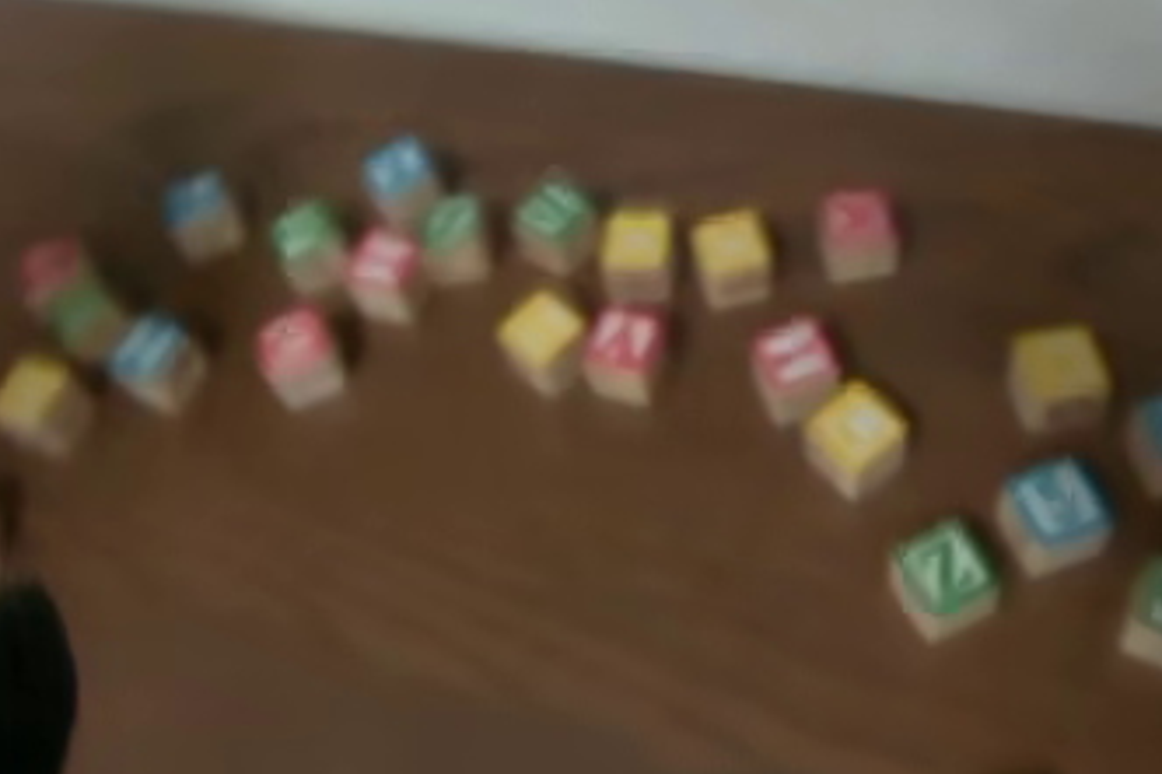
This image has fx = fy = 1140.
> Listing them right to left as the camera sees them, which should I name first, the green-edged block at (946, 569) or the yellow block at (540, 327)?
the green-edged block
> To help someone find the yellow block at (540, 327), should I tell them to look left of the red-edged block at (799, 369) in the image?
yes
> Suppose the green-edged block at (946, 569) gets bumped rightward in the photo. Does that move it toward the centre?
no
